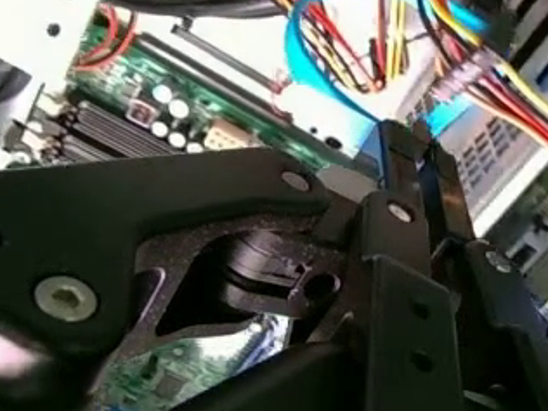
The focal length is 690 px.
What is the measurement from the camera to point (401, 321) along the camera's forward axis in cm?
8.7

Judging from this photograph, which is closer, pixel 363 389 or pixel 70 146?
pixel 363 389

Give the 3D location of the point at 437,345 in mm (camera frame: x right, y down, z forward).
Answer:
(21, 18, 86)

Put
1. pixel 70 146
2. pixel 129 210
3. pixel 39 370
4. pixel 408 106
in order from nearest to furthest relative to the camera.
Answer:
pixel 39 370
pixel 129 210
pixel 408 106
pixel 70 146

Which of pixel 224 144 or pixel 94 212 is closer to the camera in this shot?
pixel 94 212

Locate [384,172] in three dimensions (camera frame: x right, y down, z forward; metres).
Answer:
(0.022, -0.007, 0.135)

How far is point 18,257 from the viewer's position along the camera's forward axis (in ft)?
0.249

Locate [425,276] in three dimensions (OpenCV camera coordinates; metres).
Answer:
(0.025, 0.011, 0.108)

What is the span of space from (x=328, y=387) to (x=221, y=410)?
0.050 ft

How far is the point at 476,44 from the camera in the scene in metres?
0.154

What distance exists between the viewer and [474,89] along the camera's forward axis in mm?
165

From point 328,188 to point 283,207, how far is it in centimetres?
1.8

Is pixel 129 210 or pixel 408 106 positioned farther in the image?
pixel 408 106

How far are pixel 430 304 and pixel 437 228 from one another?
4.2 cm

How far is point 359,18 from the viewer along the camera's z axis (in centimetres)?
29.7

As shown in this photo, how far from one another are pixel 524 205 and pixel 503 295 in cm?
8.1

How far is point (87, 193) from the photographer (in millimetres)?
89

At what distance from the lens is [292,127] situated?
33.4cm

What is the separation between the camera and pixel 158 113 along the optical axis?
326mm

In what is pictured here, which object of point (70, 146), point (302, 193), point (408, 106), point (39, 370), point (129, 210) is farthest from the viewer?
point (70, 146)

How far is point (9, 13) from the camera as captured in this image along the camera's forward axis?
15.9 centimetres

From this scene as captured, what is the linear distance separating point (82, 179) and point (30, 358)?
0.029m
